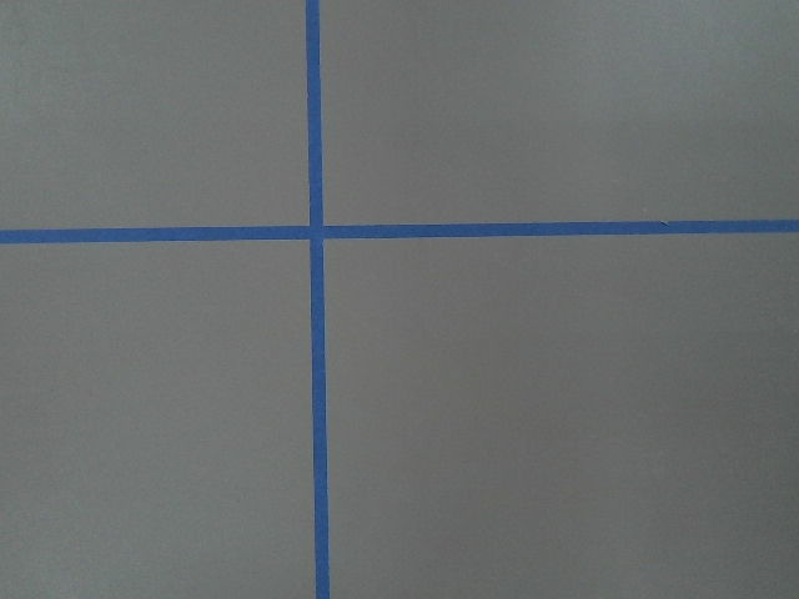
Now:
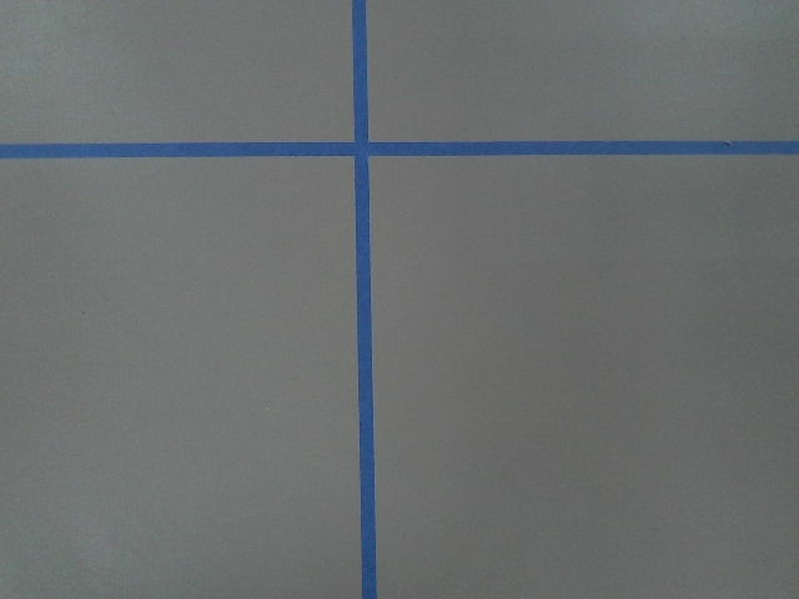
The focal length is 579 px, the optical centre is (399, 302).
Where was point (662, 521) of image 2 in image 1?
[598, 577]
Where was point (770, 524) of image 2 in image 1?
[699, 579]
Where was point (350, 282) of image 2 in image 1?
[306, 359]
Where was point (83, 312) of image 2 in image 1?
[52, 390]
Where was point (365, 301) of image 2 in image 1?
[320, 376]
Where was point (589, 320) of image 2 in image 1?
[531, 391]
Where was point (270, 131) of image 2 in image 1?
[229, 216]
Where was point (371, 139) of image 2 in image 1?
[326, 223]
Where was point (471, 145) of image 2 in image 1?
[420, 228]
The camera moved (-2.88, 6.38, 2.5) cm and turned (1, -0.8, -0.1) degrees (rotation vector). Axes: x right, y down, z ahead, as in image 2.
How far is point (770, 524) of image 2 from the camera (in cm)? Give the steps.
In image 1: (699, 579)
Lens distortion: small
With the camera's turn undone = (699, 579) rotated by (-1, 0.8, 0.1) degrees = (711, 594)
Shift in y = 594 − 524 = 70 px
Pixels from centre = 594 − 302 = 292 px
Depth = (focal length × move down − pixels from centre × move ahead) ÷ shift = (579 × 6.38 − 292 × 2.5) ÷ 70 = (3694.02 − 730) ÷ 70 = 2964.02 ÷ 70 = 42.3 cm
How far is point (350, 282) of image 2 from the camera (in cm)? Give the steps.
In image 1: (306, 359)
Lens distortion: small
With the camera's turn undone = (306, 359) rotated by (-1, 0.8, 0.1) degrees = (314, 369)
Shift in y = 369 − 282 = 87 px
Pixels from centre = 369 − 302 = 67 px
Depth = (focal length × move down − pixels from centre × move ahead) ÷ shift = (579 × 6.38 − 67 × 2.5) ÷ 87 = (3694.02 − 167.5) ÷ 87 = 3526.52 ÷ 87 = 40.5 cm
